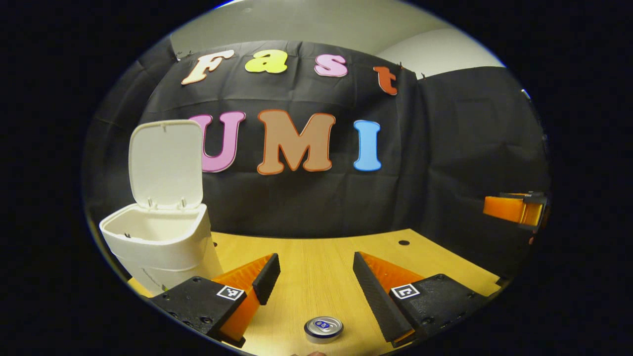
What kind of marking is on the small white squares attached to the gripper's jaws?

black-and-white fiducial marker patterns

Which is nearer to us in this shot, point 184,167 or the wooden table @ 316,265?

point 184,167

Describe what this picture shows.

A fisheye view shows a two-jawed gripper over a wooden table with a small round metallic object and a white open-lidded bin, in front of a black cloth with colourful letters reading "Fast UMI".

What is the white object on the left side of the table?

a bin with its lid open

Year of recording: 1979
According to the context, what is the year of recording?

1979

